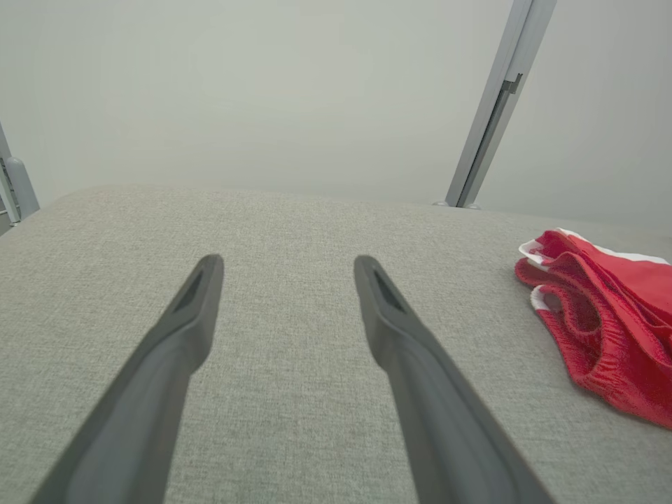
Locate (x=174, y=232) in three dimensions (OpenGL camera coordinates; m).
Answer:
(-0.161, 0.020, -0.326)

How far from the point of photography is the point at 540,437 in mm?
207

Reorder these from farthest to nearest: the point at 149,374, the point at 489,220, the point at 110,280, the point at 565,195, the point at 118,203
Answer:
the point at 565,195 → the point at 489,220 → the point at 118,203 → the point at 110,280 → the point at 149,374

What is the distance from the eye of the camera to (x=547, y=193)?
0.769 m

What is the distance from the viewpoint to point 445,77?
626mm

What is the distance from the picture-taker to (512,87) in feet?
2.121

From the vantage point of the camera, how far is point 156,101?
0.626 metres

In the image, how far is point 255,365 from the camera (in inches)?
8.47

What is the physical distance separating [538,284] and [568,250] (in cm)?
3.5

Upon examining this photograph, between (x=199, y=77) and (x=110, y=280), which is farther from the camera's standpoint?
(x=199, y=77)

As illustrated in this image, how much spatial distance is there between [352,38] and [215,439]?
626 mm

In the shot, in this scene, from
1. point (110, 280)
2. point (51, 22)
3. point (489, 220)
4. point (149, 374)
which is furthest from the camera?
point (51, 22)

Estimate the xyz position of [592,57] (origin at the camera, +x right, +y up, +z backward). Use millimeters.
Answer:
(446, 339, -617)

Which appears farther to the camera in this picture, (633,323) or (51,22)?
(51,22)

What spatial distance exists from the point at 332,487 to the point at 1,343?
0.751 ft

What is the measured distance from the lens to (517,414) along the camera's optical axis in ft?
0.707

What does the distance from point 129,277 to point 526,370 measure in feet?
0.986

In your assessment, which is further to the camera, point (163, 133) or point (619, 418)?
point (163, 133)

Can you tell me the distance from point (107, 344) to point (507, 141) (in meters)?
0.744

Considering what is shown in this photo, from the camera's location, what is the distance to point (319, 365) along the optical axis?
222 mm

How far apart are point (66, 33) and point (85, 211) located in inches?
18.16

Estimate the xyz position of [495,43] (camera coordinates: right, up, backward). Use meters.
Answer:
(0.272, 0.357, -0.599)

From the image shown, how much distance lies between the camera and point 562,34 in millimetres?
595
